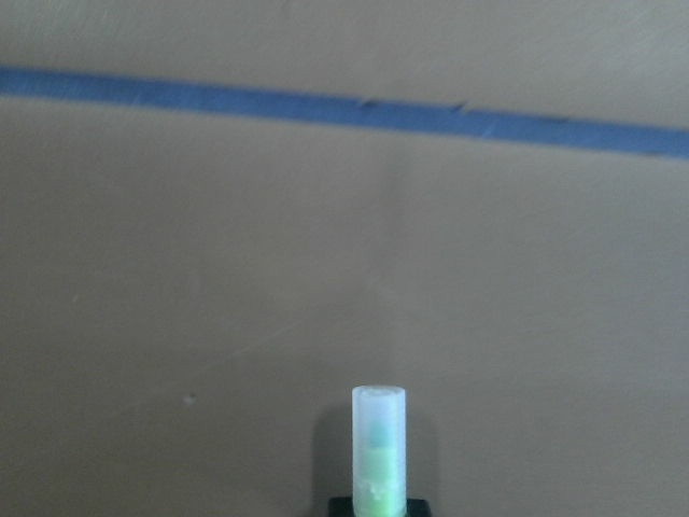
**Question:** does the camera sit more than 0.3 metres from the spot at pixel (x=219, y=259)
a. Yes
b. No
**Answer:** b

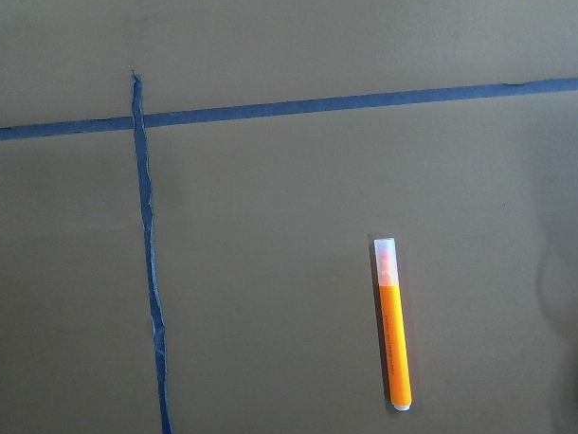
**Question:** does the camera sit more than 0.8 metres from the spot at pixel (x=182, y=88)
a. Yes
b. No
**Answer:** b

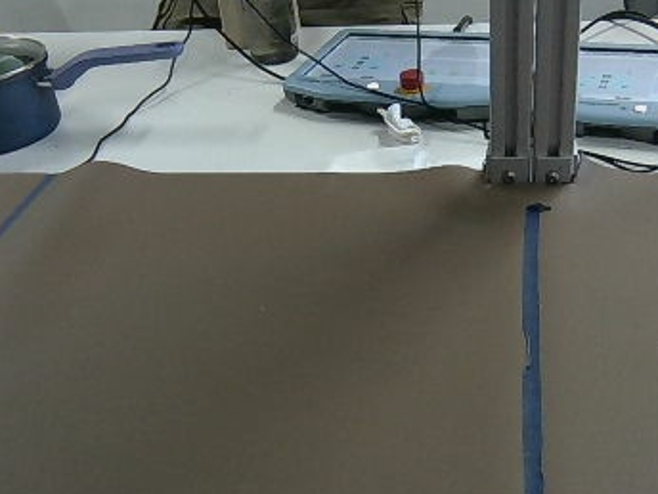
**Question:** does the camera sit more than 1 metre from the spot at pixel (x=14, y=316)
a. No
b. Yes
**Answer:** a

